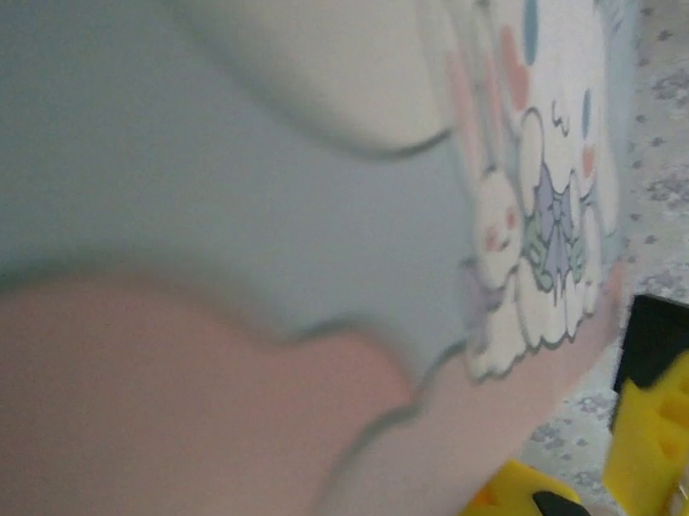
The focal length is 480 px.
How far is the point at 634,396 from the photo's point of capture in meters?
0.136

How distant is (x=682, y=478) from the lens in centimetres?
11.1

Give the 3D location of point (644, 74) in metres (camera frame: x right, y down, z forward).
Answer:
(0.346, -0.212, 0.539)

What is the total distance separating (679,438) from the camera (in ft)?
0.393

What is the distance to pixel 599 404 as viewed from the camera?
0.632 meters

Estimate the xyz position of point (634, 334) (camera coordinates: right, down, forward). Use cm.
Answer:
(11.6, 3.1, 18.6)

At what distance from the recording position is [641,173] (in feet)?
1.838

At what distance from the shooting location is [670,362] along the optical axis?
0.147m

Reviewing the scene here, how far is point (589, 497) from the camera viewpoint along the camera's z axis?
2.170 feet

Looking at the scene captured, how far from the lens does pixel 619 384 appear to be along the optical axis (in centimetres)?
19.2

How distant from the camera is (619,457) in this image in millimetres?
130

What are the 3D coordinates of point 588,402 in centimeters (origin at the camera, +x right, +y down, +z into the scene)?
(33.4, 19.8, 63.8)
